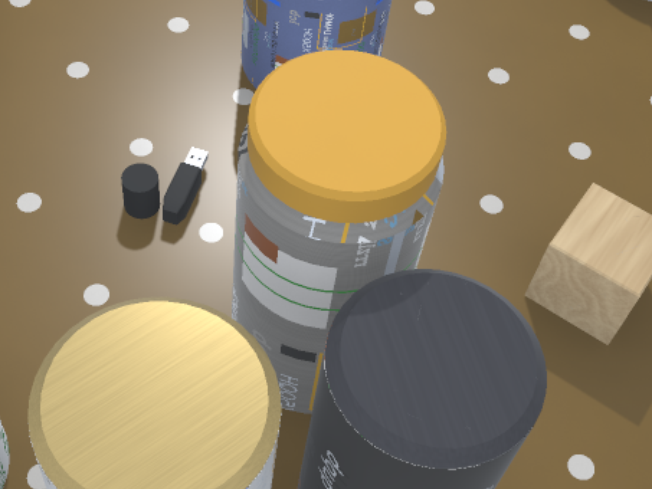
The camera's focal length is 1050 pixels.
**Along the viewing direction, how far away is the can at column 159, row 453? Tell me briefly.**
It's roughly 11.6 inches from the lens.

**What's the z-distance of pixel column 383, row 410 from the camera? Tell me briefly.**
I'd say 11.6 inches.

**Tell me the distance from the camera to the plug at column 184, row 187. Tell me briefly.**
Maybe 18.4 inches.

